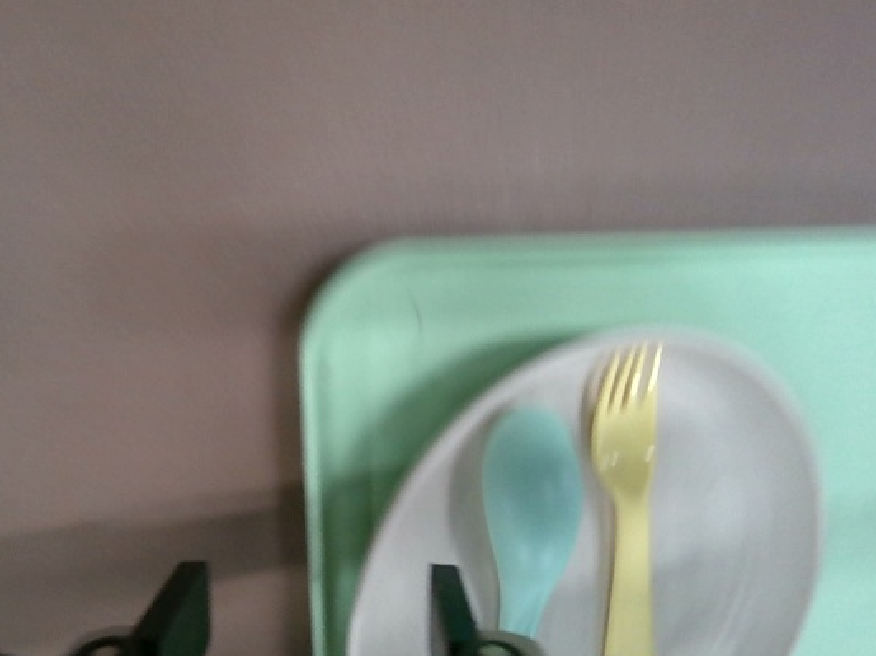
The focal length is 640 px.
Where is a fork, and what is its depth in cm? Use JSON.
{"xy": [624, 409], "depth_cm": 22.1}
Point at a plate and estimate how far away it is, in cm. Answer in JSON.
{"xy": [734, 483], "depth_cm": 24.1}
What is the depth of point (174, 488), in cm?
18.8
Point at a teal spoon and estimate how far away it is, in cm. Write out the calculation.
Position in the image: (533, 482)
Endpoints: (488, 526), (582, 514)
Span in pixels = √((582 − 488)² + (526 − 514)²) = 95 px
Actual span ≈ 3.4 cm
Depth = focal length × actual span ÷ span in pixels = 640 × 3.4 ÷ 95 = 22.9 cm
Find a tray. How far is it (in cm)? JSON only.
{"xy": [423, 322], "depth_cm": 20.0}
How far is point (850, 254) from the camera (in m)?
0.25
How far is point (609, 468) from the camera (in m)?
0.23
